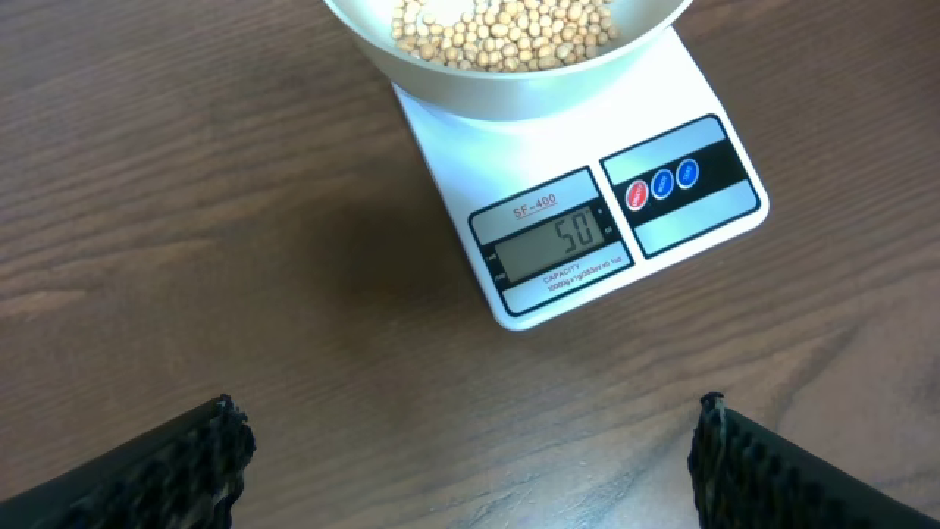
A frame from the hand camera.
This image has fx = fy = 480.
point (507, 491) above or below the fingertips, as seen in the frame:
Below.
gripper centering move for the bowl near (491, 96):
Right: 0.7 cm, up: 5.1 cm.
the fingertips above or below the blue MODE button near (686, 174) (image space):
Below.
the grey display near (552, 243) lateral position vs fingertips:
Right: 4.0 cm.
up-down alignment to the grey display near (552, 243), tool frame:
Down: 2.1 cm.
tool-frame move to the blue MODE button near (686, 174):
Right: 10.8 cm, up: 0.8 cm, forward: 16.5 cm.
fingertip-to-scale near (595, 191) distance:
17.0 cm.
